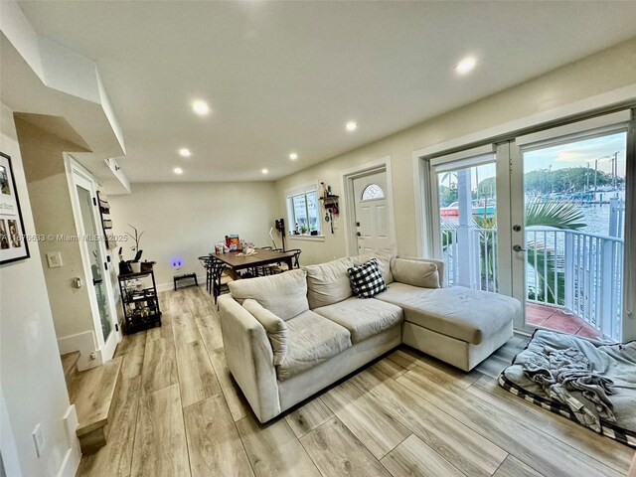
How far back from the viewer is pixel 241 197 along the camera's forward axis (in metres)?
6.53

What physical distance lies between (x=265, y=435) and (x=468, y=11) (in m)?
2.80

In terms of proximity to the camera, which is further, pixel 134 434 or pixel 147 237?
pixel 147 237

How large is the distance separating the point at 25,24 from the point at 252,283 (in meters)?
1.94

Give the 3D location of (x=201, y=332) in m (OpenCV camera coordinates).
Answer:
(-1.49, 1.20, 3.26)

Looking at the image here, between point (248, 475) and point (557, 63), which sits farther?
point (557, 63)

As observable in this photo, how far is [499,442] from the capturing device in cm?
147

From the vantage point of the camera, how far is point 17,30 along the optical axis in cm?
111

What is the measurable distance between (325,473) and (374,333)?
1042 millimetres

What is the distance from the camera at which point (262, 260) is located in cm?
379

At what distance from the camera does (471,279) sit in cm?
338

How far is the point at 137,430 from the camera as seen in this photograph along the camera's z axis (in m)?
1.75

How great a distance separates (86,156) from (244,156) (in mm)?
2015

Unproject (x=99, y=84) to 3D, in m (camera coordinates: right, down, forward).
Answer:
(-1.43, -1.01, 1.67)

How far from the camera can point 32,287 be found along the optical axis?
135cm

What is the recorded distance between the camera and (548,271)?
2.61 m

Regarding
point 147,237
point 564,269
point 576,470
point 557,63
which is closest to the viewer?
point 576,470

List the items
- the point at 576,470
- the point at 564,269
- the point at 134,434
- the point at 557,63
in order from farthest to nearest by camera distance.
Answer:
the point at 564,269, the point at 557,63, the point at 134,434, the point at 576,470

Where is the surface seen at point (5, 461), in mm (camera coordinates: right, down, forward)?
(-1193, 852, 976)

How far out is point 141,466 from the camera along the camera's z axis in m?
1.49

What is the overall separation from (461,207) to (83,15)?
3.60 m

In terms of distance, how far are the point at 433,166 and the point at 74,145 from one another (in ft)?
12.5

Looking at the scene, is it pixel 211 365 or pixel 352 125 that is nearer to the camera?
pixel 211 365
